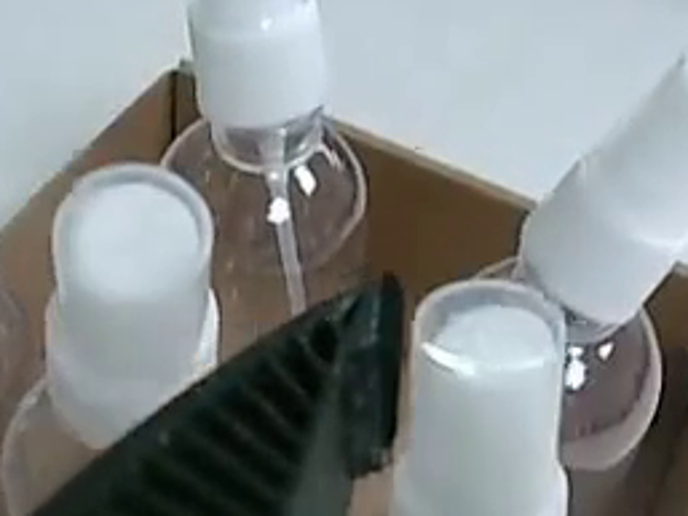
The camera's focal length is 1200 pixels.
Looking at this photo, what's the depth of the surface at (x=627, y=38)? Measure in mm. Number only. 417
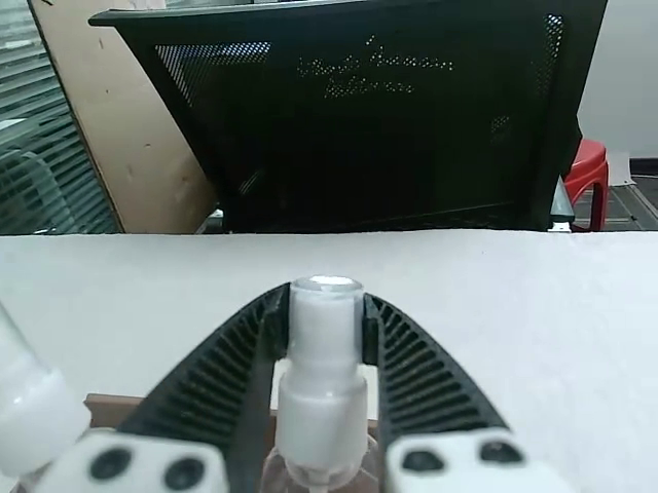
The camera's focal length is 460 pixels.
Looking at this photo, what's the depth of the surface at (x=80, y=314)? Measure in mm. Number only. 338
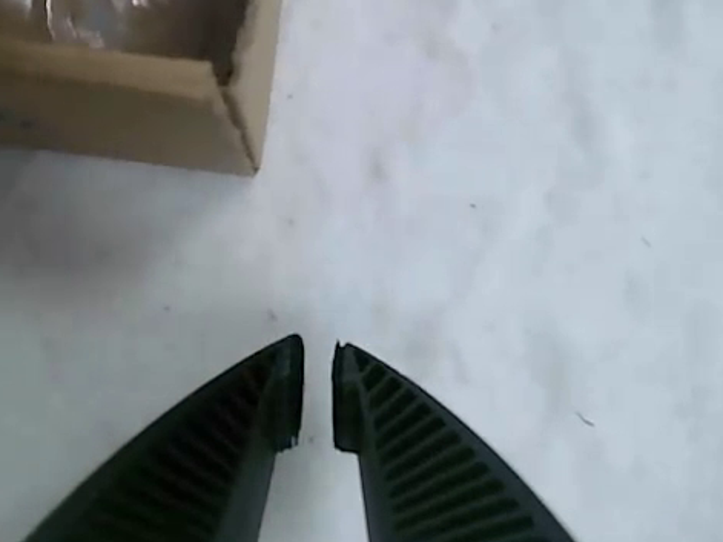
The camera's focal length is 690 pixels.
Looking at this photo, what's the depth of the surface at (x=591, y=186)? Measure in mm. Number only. 175
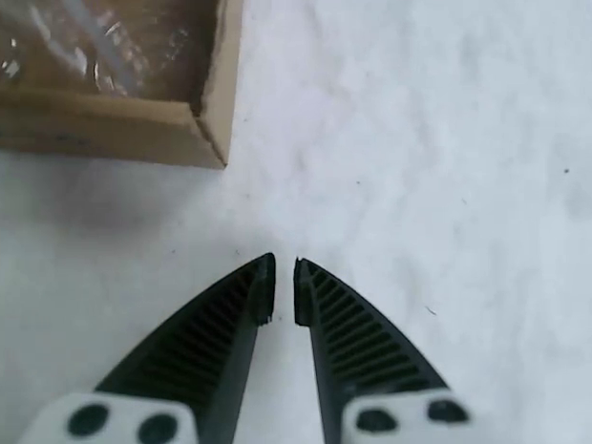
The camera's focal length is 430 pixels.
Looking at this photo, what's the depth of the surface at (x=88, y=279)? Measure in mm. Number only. 158
